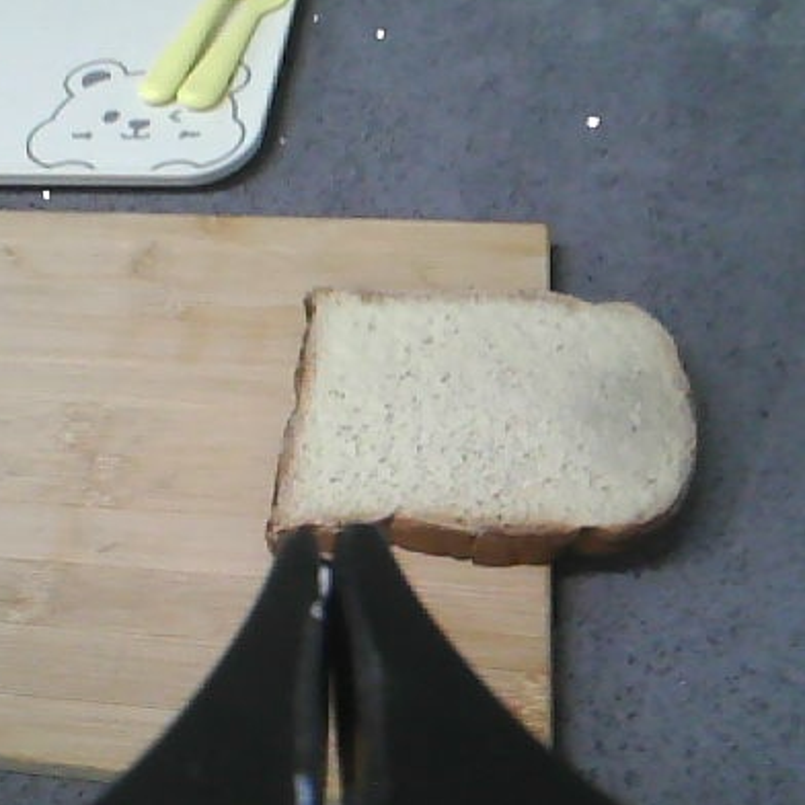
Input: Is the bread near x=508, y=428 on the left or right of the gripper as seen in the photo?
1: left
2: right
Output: 2
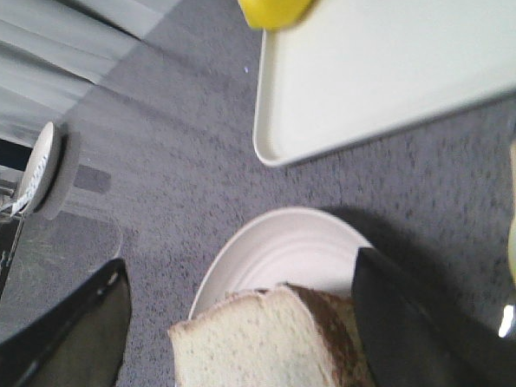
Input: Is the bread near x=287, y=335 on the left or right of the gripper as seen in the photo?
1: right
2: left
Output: 1
